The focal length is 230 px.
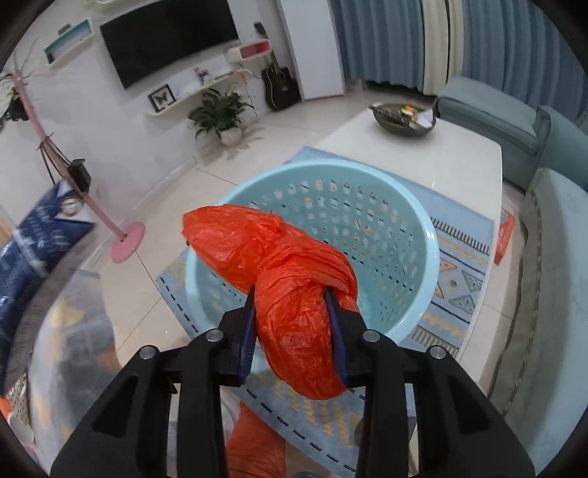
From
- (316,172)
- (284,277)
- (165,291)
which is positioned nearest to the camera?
(284,277)

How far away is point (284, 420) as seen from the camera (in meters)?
0.304

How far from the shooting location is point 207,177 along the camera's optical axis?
155.6 cm

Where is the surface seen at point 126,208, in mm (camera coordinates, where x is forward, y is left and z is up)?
(1418, 1320, 245)

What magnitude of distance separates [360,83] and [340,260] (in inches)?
106.50

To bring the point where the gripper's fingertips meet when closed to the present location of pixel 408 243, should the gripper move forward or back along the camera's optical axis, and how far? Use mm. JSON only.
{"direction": "forward", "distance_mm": 95}

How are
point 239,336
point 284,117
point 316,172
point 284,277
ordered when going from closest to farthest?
point 239,336, point 284,277, point 316,172, point 284,117

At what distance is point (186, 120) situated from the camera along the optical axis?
149.2cm

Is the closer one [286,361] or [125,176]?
[286,361]

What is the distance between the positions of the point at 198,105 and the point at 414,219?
1912 mm

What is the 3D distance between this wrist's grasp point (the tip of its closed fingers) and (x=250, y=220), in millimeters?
57

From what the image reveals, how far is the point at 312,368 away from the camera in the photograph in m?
0.078

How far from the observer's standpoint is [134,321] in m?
0.934

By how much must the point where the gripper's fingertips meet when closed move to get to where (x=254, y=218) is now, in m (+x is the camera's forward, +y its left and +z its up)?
(0.011, 0.026, 0.050)

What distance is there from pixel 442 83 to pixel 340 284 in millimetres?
2421

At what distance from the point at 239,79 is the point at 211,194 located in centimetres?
115.9

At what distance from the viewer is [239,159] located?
1601mm

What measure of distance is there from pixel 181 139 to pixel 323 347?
1929 millimetres

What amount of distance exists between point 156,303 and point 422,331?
1151 mm

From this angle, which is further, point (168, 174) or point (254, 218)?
point (168, 174)

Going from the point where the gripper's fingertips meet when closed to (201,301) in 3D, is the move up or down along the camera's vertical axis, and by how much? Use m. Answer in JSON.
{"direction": "down", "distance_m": 0.026}

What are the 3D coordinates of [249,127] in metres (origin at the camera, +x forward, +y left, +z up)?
(1.942, 0.424, 1.061)

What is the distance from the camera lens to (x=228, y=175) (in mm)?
1497

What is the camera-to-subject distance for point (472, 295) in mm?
355

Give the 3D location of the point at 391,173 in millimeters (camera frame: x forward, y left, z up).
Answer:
(610, -289, 195)

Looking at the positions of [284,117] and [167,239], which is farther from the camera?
[284,117]

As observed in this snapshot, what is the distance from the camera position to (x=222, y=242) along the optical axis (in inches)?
5.00
